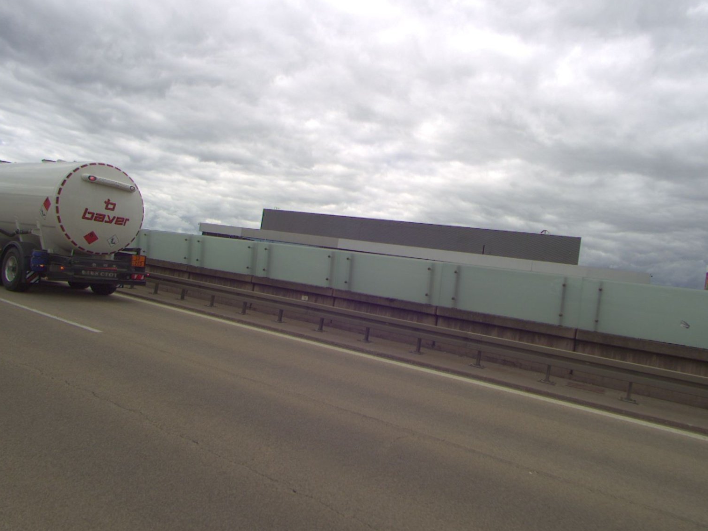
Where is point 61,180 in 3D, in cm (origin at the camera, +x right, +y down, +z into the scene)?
(-683, -192, 1095)

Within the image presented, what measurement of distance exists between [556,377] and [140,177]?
1077 centimetres

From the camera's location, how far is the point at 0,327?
23.7 ft

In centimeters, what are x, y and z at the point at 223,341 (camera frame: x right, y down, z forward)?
(-242, 137, 859)

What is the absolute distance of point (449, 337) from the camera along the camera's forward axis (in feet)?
30.3

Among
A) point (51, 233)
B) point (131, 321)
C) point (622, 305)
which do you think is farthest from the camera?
point (51, 233)

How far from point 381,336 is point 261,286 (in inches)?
169

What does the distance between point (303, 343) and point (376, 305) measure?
9.00 ft

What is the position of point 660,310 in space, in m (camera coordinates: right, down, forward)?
(5.70, 0.81, 8.46)

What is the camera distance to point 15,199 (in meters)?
11.8

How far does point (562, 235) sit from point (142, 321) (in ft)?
230

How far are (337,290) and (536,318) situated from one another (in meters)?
5.03

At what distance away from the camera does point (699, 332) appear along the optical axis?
813 centimetres

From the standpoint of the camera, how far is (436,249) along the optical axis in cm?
7753

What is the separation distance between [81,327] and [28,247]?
13.4 feet

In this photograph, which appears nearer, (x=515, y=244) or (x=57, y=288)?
(x=57, y=288)

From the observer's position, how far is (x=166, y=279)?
14.2m

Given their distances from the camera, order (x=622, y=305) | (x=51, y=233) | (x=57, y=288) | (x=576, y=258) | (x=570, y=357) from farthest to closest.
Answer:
(x=576, y=258)
(x=57, y=288)
(x=51, y=233)
(x=622, y=305)
(x=570, y=357)

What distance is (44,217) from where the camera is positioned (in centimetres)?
1108

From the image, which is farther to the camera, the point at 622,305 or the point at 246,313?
the point at 246,313

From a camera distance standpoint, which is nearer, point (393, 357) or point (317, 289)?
point (393, 357)

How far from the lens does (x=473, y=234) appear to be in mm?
75149

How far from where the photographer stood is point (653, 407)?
7.39m
